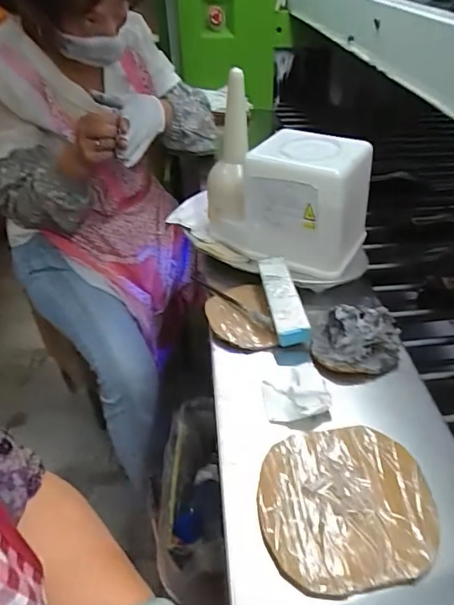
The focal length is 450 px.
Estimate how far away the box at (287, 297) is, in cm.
59.0
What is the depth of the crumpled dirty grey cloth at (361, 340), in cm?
55.2
